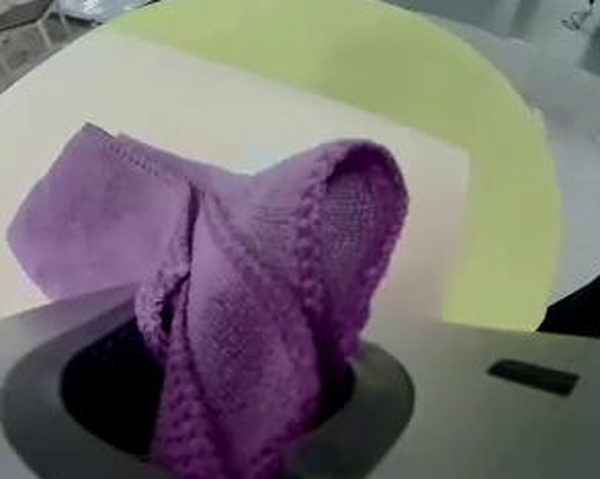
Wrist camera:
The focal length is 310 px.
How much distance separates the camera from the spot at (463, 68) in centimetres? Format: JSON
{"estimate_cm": 35.4}
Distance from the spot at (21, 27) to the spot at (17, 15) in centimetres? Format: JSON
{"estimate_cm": 18.4}
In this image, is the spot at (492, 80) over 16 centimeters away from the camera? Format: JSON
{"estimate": true}
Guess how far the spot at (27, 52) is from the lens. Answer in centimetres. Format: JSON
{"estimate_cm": 135.0}
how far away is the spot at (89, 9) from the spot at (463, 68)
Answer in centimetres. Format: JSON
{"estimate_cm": 230.0}
